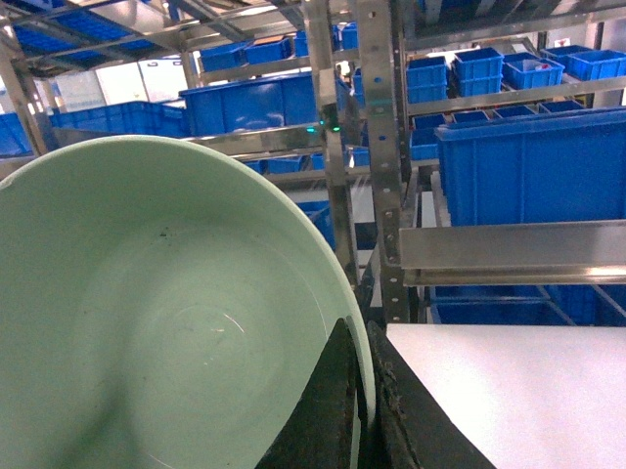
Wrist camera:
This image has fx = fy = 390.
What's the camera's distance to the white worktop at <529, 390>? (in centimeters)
It's roughly 55.6 centimeters from the lens.

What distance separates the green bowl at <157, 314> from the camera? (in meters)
It's about 0.134 meters away.

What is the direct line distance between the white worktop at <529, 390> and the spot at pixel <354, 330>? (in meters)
0.586 meters

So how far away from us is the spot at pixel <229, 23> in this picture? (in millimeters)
The camera is 1128 millimeters from the spot at pixel <229, 23>.

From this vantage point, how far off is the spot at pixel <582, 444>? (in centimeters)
Roughly 47.9 centimeters.

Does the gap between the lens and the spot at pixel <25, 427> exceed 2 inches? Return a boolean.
true

